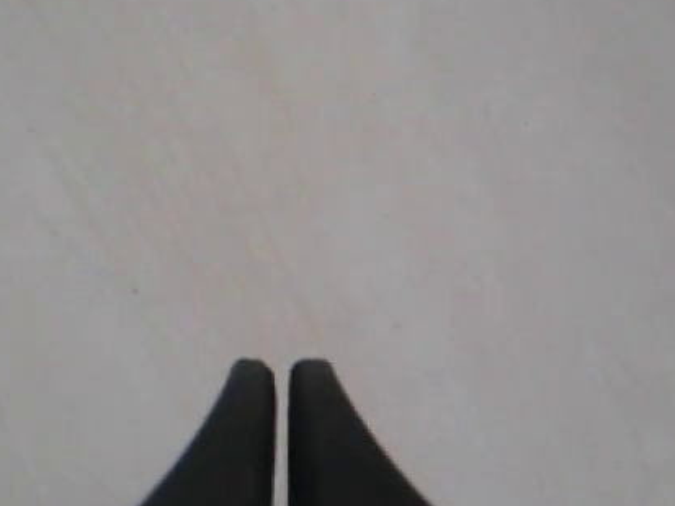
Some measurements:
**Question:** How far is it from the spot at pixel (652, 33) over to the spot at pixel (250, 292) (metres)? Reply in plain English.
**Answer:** The vector from the spot at pixel (652, 33) to the spot at pixel (250, 292) has a length of 0.129 m.

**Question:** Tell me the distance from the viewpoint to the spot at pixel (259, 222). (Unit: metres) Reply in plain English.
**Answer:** Seen from the camera, the spot at pixel (259, 222) lies at a depth of 0.208 m.

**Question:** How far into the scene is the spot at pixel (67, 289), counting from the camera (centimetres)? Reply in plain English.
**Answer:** The camera is separated from the spot at pixel (67, 289) by 20.1 cm.

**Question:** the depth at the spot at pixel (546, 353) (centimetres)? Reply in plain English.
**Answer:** Relative to the camera, the spot at pixel (546, 353) sits at a depth of 23.3 cm.

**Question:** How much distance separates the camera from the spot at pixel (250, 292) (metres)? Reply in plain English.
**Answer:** From the lens, the spot at pixel (250, 292) is about 0.211 m away.

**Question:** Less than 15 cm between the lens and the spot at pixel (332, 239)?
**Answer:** nope

